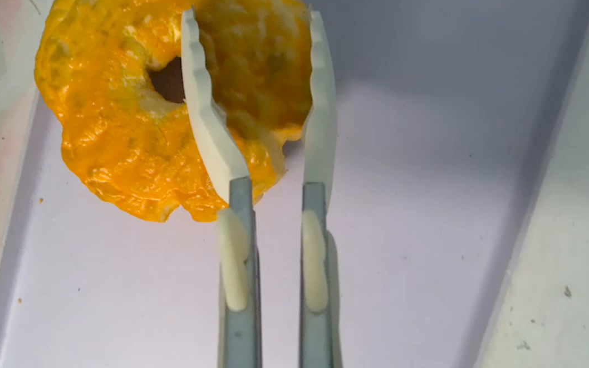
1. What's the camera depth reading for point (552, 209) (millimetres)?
192 millimetres
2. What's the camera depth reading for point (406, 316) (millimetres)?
193 millimetres
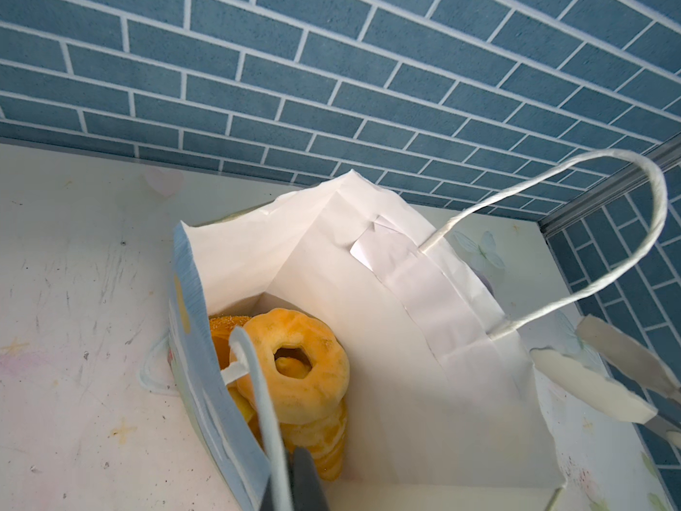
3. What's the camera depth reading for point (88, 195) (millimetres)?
384 millimetres
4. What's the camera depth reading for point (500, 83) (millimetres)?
490 millimetres
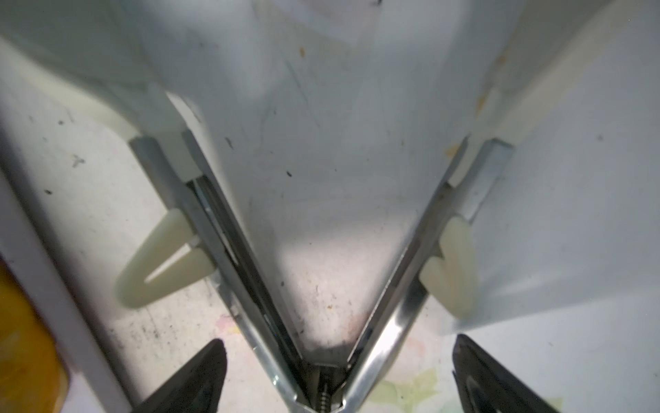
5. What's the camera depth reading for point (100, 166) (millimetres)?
86 millimetres
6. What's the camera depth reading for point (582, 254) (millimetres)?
87 millimetres
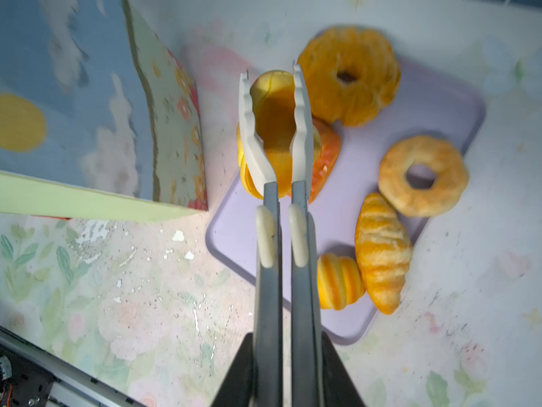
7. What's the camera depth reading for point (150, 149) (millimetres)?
255 millimetres
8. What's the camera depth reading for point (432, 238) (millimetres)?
307 millimetres
